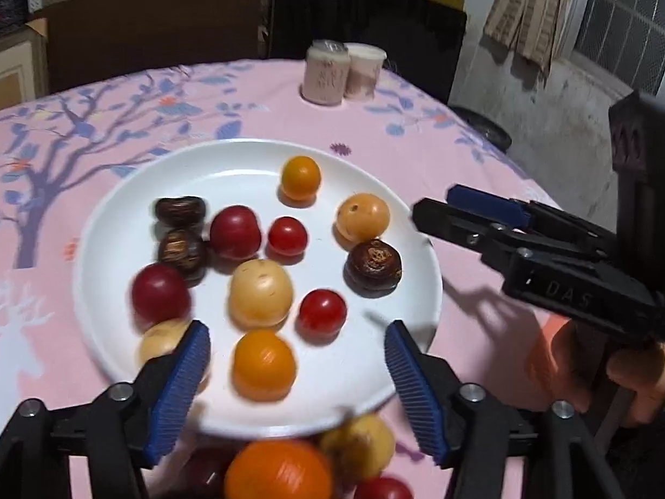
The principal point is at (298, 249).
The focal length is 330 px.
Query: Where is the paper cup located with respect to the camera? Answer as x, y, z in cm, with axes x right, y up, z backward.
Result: 11.0, 27.9, -44.2
